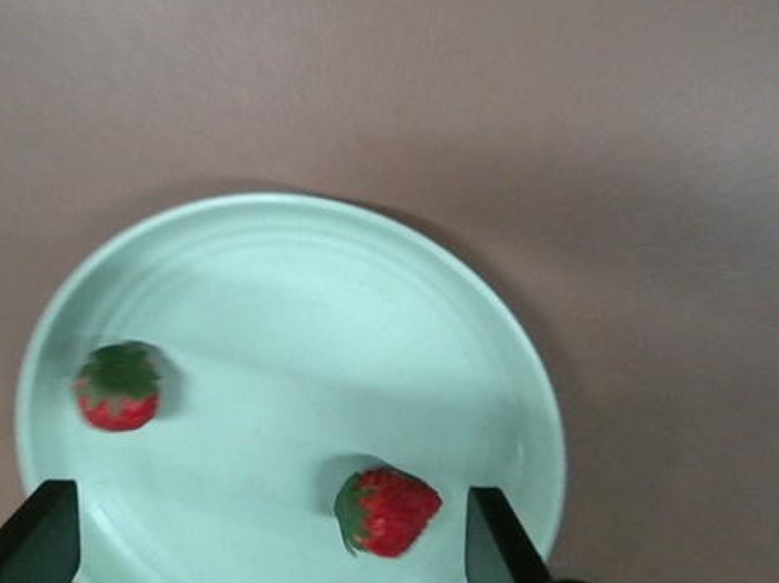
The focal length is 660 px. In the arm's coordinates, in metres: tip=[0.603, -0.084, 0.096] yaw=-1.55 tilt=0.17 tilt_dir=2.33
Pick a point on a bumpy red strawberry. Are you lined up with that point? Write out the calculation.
Bumpy red strawberry: at (386, 505)
Spot straight below the gripper: (319, 382)
Offset right in the image ≈ 0.026 m
Offset up in the image ≈ -0.043 m
Image right, in the arm's axes = (cos(yaw), sin(yaw)) = (cos(-1.55), sin(-1.55)) = (0.021, -1.000)
Image up, in the arm's axes = (-sin(yaw), cos(yaw)) = (1.000, 0.021)
Move = offset right × image right + offset up × image up = 0.026 × (0.021, -1.000) + (-0.043) × (1.000, 0.021) = (-0.042, -0.027) m
New position = tip + move = (0.603, -0.084) + (-0.042, -0.027) = (0.561, -0.111) m
Distance to move = √((-0.042)² + (-0.027)²) = 0.050 m
Lined up (within 0.02 m)? 0.050 ≥ 0.02, so no
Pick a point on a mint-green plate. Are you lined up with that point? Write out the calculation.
Mint-green plate: at (330, 344)
Spot straight below the gripper: (319, 382)
Offset right in the image ≈ 0.004 m
Offset up in the image ≈ 0.016 m
Image right, in the arm's axes = (cos(yaw), sin(yaw)) = (cos(-1.55), sin(-1.55)) = (0.021, -1.000)
Image up, in the arm's axes = (-sin(yaw), cos(yaw)) = (1.000, 0.021)
Move = offset right × image right + offset up × image up = 0.004 × (0.021, -1.000) + 0.016 × (1.000, 0.021) = (0.016, -0.004) m
New position = tip + move = (0.603, -0.084) + (0.016, -0.004) = (0.619, -0.088) m
Distance to move = √(0.016² + (-0.004)²) = 0.016 m
Lined up (within 0.02 m)? 0.016 < 0.02, so yes
